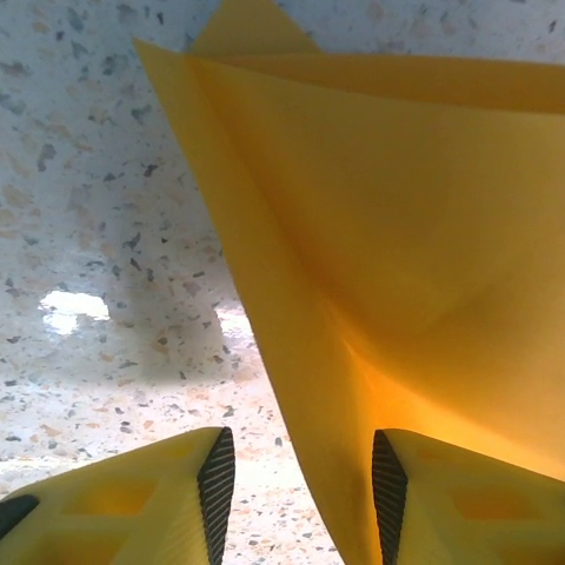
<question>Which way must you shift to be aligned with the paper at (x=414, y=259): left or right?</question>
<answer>For the paper at (x=414, y=259), it's right.</answer>
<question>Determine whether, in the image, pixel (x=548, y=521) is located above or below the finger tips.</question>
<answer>Pixel (x=548, y=521) appears below the finger tips in the image.</answer>
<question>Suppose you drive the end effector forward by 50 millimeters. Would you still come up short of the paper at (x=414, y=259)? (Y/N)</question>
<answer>N</answer>
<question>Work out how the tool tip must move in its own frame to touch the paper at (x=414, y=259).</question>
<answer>Move the gripper 24 millimeters right, 32 millimeters up and 24 millimeters forward.</answer>
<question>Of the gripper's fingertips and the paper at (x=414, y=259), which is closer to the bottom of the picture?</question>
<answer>The gripper's fingertips are nearer the bottom of the picture than the paper at (x=414, y=259).</answer>
